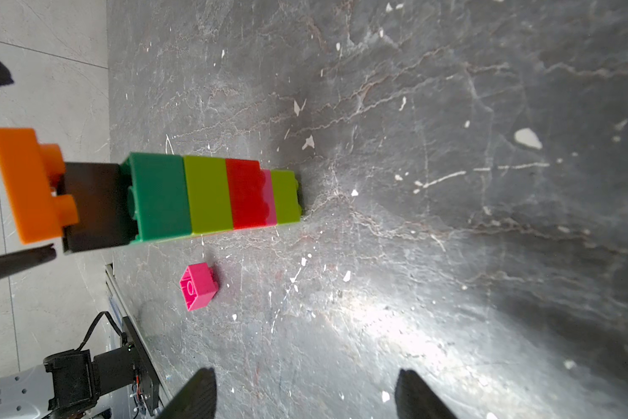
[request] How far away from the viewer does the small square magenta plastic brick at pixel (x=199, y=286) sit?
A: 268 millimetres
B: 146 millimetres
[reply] A: 268 millimetres
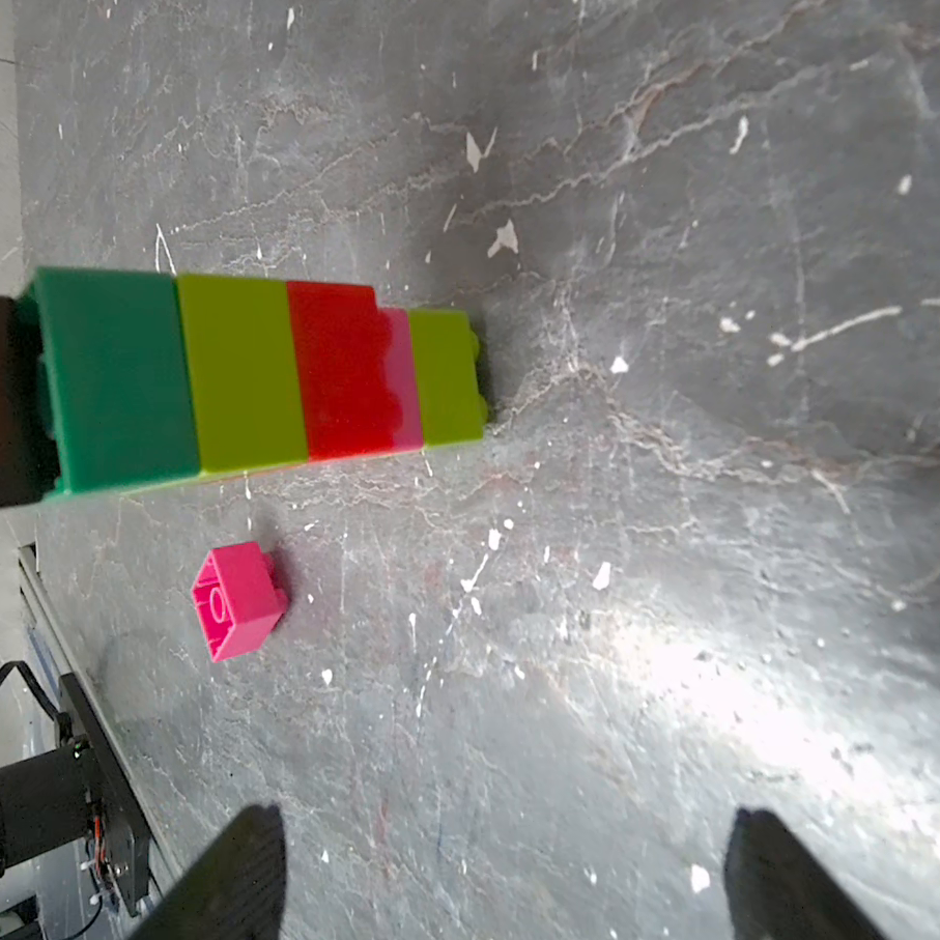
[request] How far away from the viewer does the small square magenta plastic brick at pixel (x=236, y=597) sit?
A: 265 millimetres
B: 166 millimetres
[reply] A: 265 millimetres
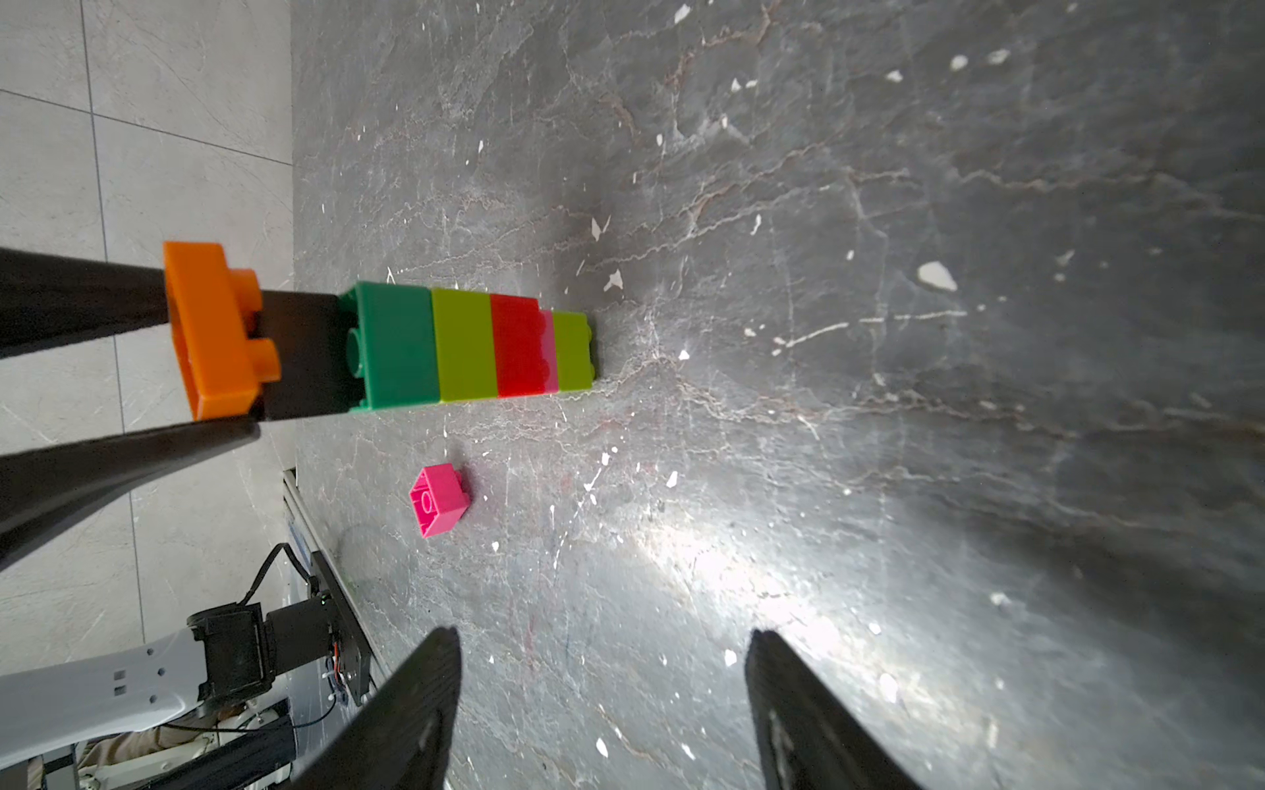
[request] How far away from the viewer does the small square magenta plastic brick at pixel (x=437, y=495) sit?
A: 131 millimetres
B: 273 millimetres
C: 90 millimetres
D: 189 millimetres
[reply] B: 273 millimetres
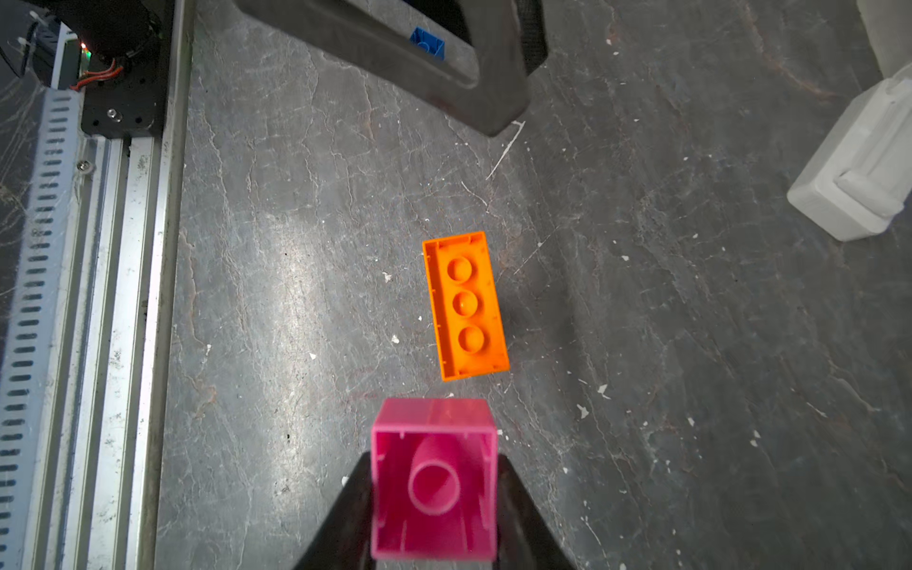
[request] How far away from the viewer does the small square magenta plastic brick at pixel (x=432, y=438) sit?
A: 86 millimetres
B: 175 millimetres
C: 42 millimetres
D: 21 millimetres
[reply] A: 86 millimetres
